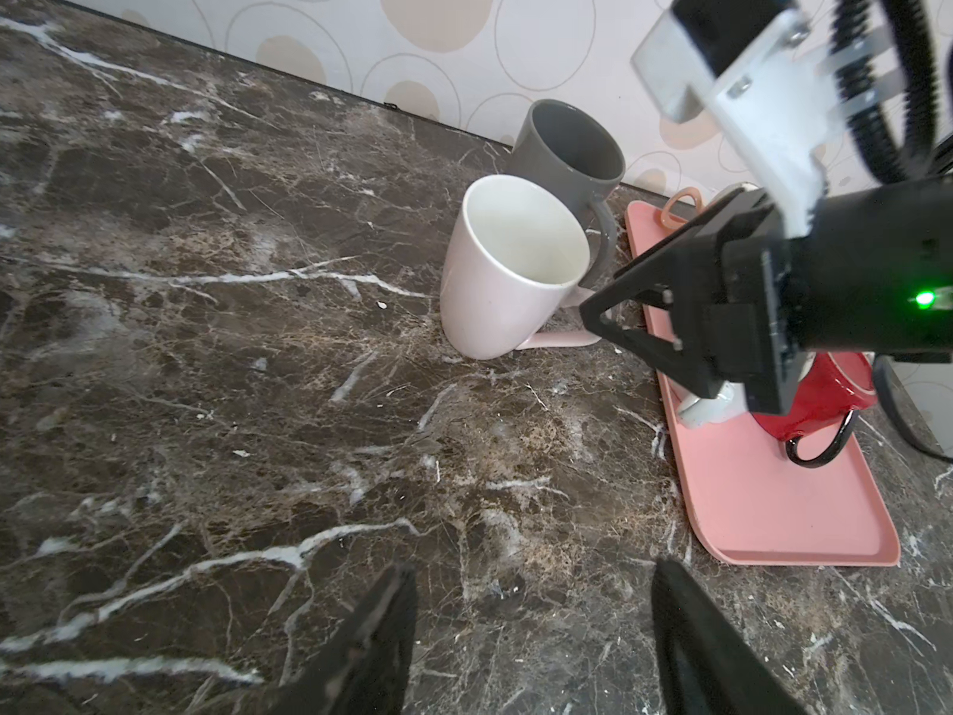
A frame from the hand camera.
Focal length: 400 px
Once the image is turned upside down by a half-turn rotation, is the red mug @ <835, 391> on the left or right of the grey mug @ <561, 137>? left
Suppose the right side of the image were blacked out. Would the part of the pink tray @ <779, 512> be hidden? yes
In the camera view, is neither 'the gripper is right of the red mug @ <835, 391>' nor 'the red mug @ <835, 391> is left of the gripper' false? no
Placing a thin print of this photo face up on a lightbox and looking down, which side would the pink tray @ <779, 512> appear on: right or left? right
